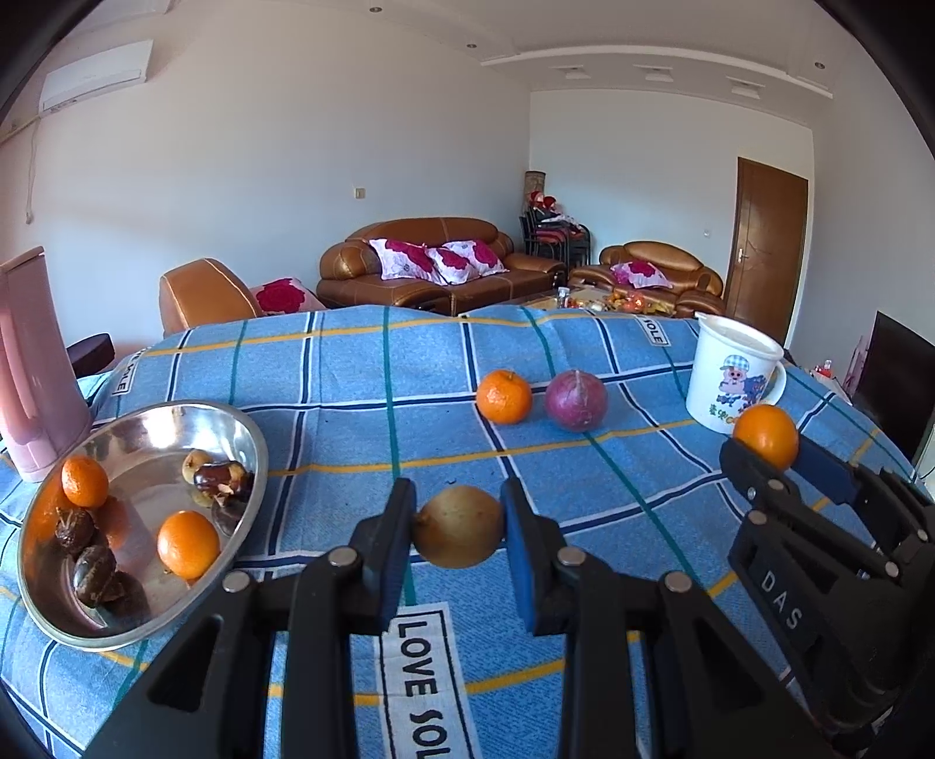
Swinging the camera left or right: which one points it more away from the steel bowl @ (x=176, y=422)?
right

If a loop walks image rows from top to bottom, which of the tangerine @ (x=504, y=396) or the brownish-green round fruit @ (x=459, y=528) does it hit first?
the tangerine

